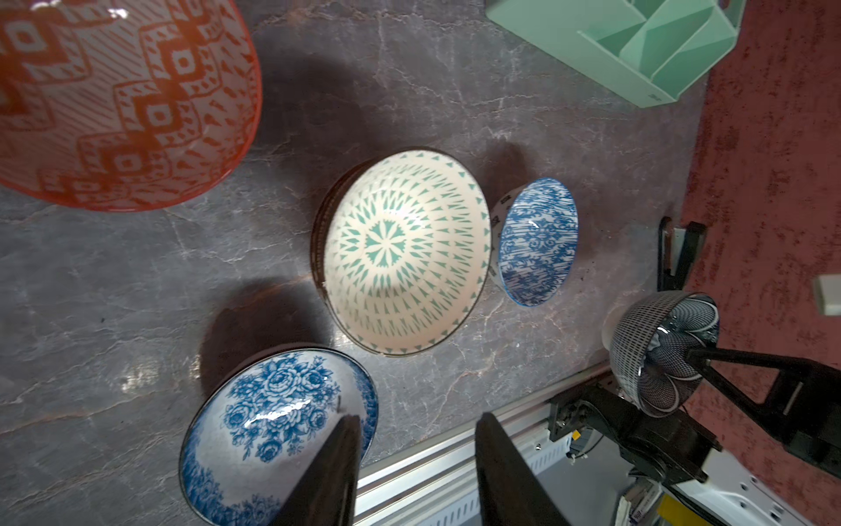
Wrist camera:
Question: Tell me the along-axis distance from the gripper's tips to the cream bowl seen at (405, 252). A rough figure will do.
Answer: 14 cm along the approach axis.

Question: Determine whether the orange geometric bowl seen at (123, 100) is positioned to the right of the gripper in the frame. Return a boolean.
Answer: false

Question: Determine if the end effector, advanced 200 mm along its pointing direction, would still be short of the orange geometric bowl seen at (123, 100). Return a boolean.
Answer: false

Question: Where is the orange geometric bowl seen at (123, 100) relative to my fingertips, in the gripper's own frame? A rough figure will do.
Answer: Move the gripper 16 cm left, 9 cm up and 12 cm forward.

